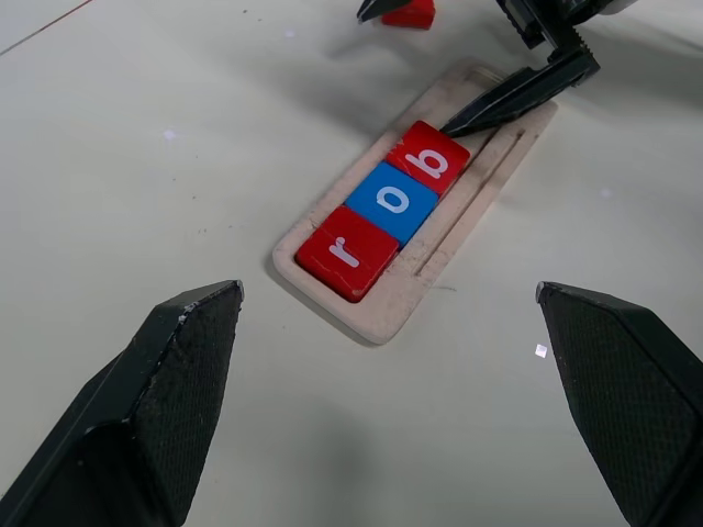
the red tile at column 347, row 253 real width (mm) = 31
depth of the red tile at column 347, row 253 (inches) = 6.9
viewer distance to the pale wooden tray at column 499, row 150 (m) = 0.214
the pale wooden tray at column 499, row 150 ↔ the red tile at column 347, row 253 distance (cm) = 9.8
